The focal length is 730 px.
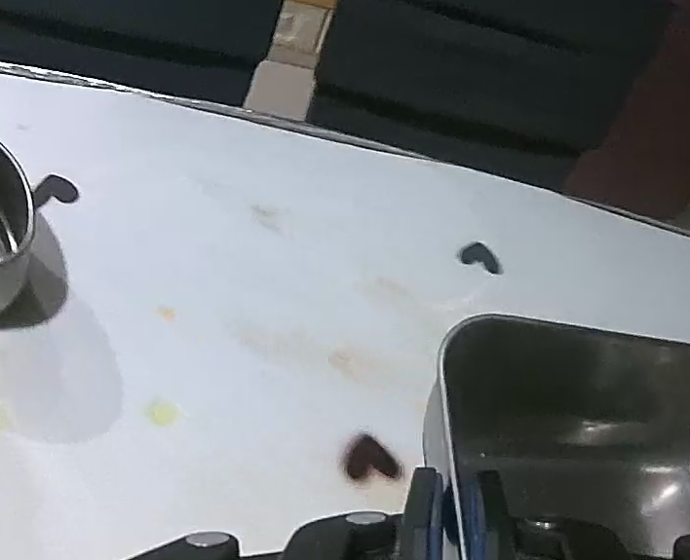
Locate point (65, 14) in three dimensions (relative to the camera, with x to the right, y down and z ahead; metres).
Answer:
(-0.324, -0.298, 0.743)

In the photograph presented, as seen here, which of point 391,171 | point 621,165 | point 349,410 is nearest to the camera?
point 349,410

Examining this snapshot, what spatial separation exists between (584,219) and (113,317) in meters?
0.333

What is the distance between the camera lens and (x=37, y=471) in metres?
0.265

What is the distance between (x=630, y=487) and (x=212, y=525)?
6.22 inches

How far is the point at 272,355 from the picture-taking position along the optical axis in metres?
0.339

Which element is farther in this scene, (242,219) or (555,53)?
(555,53)

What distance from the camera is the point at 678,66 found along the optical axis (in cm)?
162.1

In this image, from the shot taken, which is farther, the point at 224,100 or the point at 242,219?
the point at 224,100

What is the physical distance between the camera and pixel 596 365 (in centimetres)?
21.1

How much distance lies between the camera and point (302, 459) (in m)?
0.305

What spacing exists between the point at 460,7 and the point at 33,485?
25.71 inches

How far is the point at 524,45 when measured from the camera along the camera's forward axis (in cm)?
76.6

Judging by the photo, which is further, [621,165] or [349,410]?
[621,165]

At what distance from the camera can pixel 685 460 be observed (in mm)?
220

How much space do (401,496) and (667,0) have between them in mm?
670

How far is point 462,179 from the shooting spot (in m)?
0.488

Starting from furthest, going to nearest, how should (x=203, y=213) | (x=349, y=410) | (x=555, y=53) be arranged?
(x=555, y=53) > (x=203, y=213) > (x=349, y=410)

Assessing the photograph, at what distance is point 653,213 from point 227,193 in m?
1.833

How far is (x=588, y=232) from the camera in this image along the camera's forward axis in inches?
19.33

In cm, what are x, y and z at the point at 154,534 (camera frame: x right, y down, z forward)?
(-7.6, 9.5, 26.2)

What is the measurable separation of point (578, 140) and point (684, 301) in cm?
42.7

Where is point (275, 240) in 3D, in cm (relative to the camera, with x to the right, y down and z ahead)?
(-3.8, -2.2, 39.6)
